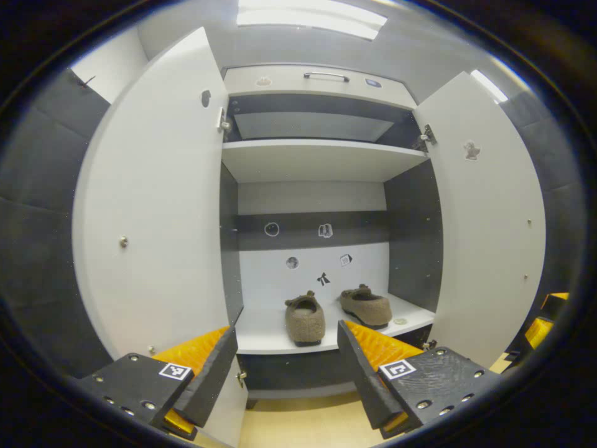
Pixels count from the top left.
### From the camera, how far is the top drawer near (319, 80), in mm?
It's about 349 mm away.

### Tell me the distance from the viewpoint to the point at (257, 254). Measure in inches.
Looks like 22.6 in.

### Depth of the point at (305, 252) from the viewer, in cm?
That's 59.8 cm.

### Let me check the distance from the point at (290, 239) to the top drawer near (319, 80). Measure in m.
I get 0.507 m.

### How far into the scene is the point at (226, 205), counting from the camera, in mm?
That's 441 mm.

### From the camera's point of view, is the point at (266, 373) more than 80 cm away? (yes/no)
no

